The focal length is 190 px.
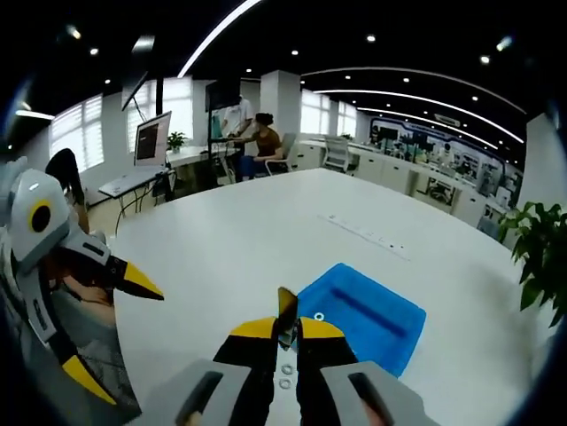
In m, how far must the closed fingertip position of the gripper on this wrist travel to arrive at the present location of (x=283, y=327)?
0.03

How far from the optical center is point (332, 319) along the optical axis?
24.9 cm

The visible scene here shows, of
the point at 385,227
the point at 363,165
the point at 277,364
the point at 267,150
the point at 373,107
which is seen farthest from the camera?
the point at 373,107

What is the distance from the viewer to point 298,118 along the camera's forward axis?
4.07 meters

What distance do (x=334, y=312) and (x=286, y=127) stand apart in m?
4.44

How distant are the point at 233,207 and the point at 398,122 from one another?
263.93 inches

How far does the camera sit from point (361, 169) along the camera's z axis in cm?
249.8

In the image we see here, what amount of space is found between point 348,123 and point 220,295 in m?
6.68

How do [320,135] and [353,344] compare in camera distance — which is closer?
[353,344]

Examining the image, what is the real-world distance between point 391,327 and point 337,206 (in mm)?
460

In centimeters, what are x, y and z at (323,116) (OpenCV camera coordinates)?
(116.6, -334.8, 501.4)

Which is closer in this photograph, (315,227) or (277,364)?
(277,364)

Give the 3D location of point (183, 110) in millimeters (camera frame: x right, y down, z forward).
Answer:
(-2344, -2629, 3233)

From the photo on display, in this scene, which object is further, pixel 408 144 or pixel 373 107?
pixel 373 107

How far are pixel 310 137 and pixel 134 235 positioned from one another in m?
5.29

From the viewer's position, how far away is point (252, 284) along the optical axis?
0.31 meters

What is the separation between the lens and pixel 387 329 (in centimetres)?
22.3

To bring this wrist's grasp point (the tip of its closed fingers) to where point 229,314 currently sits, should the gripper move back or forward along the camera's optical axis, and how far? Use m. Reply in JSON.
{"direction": "forward", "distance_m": 0.127}

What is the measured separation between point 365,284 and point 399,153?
547.5cm

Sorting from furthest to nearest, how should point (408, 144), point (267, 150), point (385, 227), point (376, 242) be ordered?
point (408, 144) → point (267, 150) → point (385, 227) → point (376, 242)

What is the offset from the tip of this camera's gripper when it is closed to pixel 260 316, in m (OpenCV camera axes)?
(-0.043, 0.074, 0.130)

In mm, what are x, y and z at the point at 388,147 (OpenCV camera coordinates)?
(2755, -2081, 4189)

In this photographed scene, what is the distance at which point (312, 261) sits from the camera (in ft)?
1.22

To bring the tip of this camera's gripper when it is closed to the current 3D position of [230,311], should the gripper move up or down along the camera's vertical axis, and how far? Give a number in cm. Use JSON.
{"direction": "down", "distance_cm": 7.1}

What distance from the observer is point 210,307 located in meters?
0.26

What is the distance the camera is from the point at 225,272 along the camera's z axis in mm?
332

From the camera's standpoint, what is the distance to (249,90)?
385.9cm
